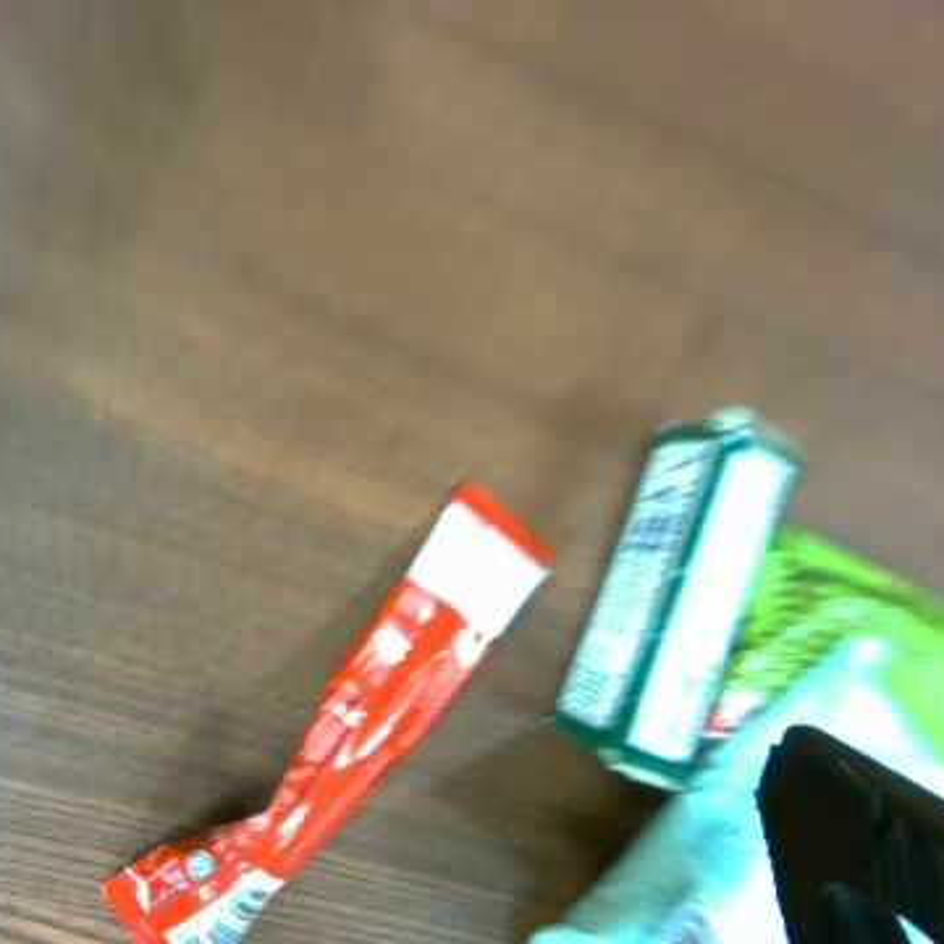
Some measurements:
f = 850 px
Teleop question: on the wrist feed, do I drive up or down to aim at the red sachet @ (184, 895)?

down

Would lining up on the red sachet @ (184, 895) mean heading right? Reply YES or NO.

NO

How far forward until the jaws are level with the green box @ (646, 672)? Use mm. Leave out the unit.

105

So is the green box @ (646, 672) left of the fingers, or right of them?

right

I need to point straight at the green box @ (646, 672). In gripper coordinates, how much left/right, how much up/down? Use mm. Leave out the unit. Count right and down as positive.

78, 71

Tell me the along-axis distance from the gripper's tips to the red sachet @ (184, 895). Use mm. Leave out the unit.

75

